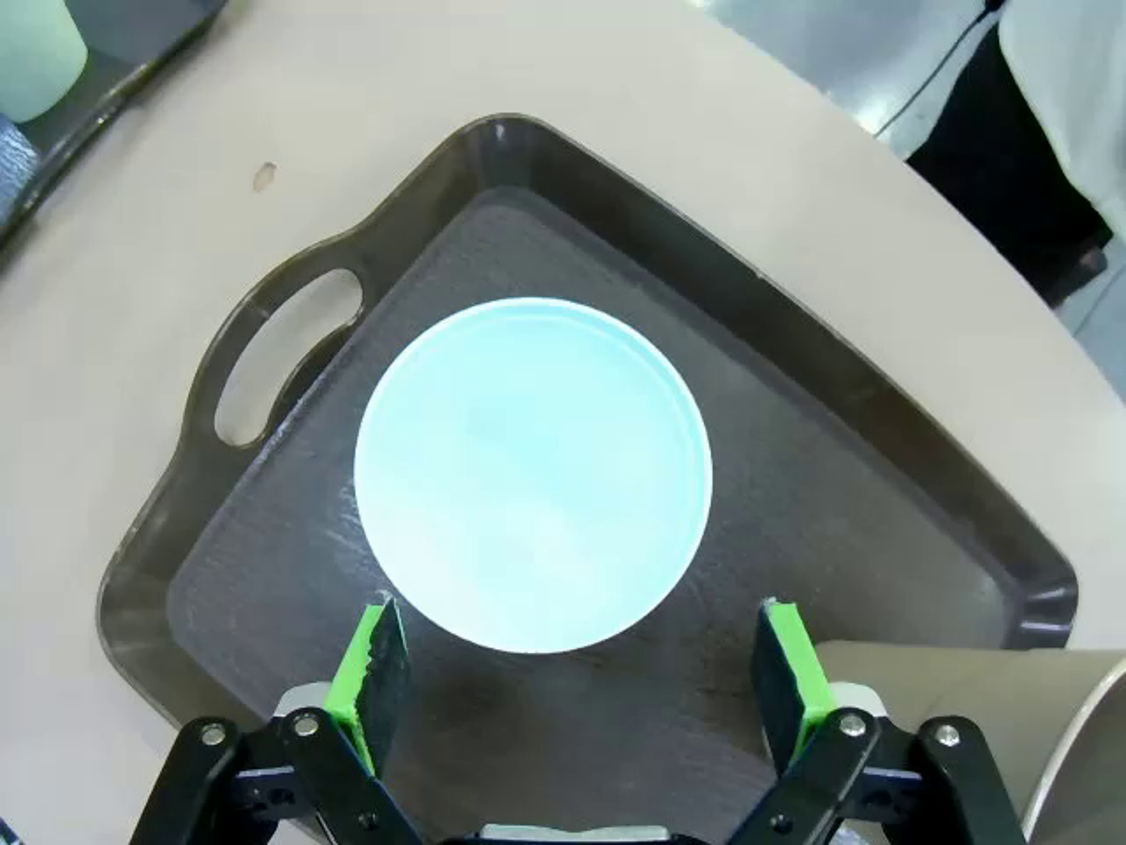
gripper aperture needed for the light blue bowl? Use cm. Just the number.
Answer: 11.2
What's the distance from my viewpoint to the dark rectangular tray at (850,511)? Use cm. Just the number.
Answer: 26.4
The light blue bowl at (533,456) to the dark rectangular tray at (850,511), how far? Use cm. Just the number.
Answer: 15.2
